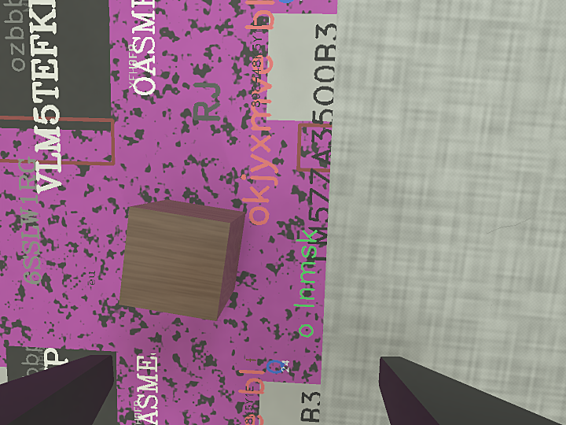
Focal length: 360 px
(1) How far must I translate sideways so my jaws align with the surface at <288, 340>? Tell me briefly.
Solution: Roughly 0.5 in to the right for the surface at <288, 340>.
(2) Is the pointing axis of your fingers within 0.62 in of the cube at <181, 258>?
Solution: Nope
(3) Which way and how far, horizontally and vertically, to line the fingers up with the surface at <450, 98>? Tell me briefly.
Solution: Correction is 3.5 in to the right and 3.5 in up.
